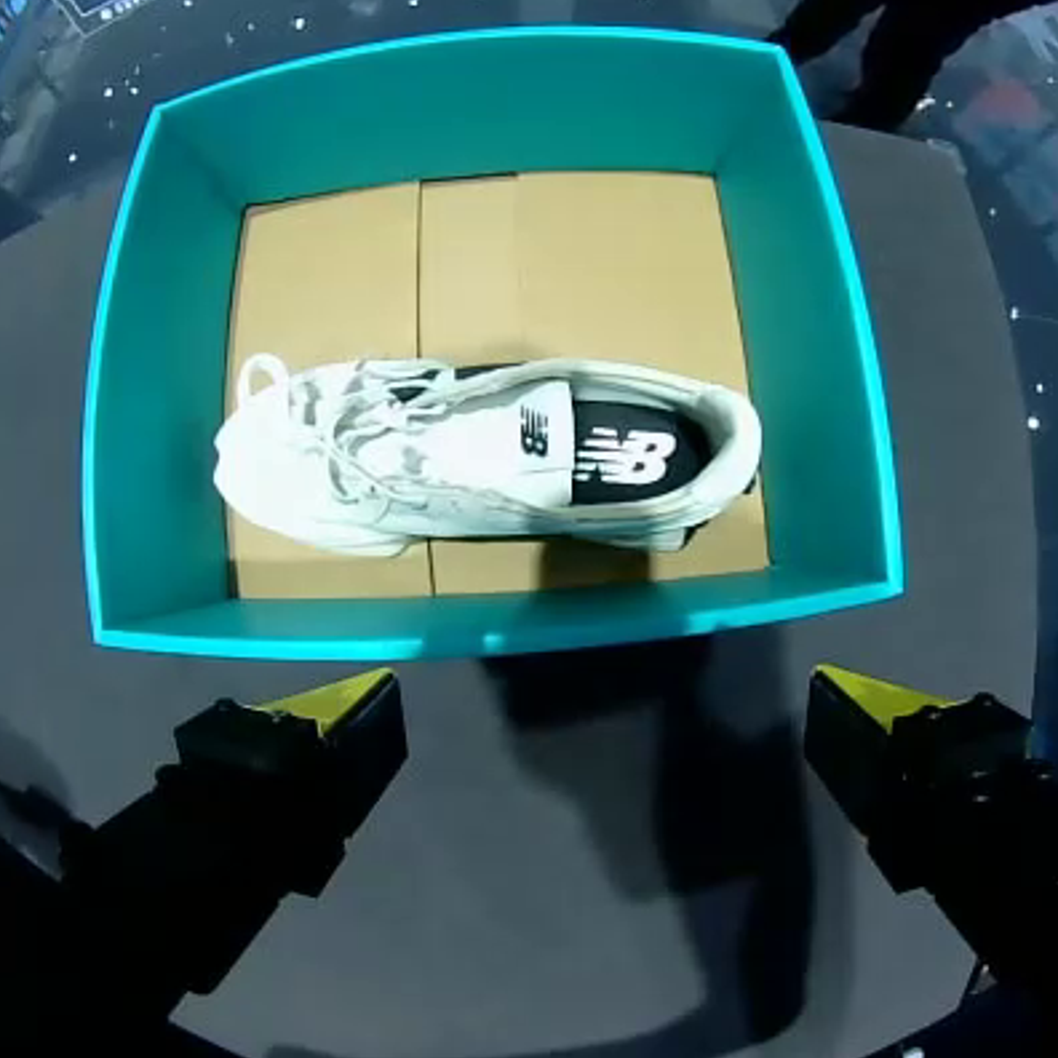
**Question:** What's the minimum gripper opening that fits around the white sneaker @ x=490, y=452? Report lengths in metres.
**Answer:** 0.075 m

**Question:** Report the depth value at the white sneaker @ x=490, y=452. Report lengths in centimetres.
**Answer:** 24.0 cm

